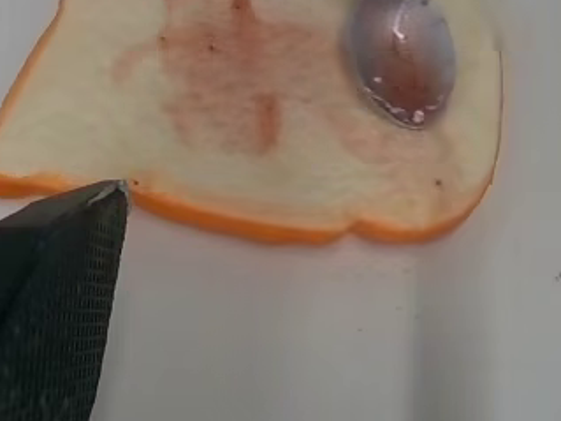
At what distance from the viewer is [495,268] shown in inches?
7.15

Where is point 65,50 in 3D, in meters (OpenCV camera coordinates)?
(-0.062, -0.046, 0.201)

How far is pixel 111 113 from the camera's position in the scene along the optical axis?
192 mm

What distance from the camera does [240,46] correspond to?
20.0cm

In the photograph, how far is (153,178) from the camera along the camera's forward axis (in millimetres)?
184

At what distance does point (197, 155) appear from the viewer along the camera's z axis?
0.19 m

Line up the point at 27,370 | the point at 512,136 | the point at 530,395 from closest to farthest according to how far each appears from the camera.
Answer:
1. the point at 27,370
2. the point at 530,395
3. the point at 512,136

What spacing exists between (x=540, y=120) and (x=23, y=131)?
0.15 metres

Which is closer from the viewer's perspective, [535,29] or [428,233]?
[428,233]

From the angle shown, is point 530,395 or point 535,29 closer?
point 530,395

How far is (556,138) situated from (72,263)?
6.28 inches

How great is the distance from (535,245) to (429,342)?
0.04 meters

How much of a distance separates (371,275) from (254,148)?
0.04 m

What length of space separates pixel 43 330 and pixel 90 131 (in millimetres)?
124

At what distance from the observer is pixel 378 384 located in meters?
0.17

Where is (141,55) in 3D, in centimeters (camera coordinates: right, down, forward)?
(-4.0, -4.5, 20.0)

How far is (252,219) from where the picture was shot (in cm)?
17.8

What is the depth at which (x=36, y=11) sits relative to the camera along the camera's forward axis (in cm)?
22.2

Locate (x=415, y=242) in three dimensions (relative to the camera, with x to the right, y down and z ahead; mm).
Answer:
(35, 8, 181)

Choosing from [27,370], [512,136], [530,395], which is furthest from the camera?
[512,136]

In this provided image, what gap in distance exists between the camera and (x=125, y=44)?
202 mm

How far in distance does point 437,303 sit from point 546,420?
1.42 inches
